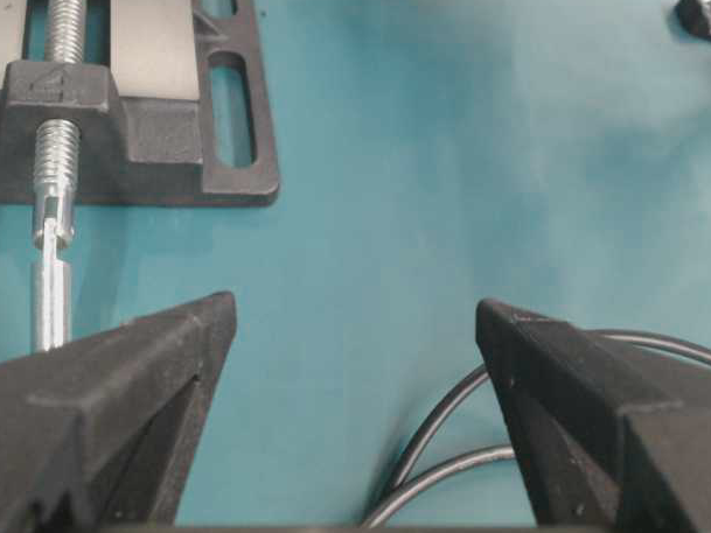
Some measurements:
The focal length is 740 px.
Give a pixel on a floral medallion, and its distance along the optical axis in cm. Not in view
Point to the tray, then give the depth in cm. No tray in this image
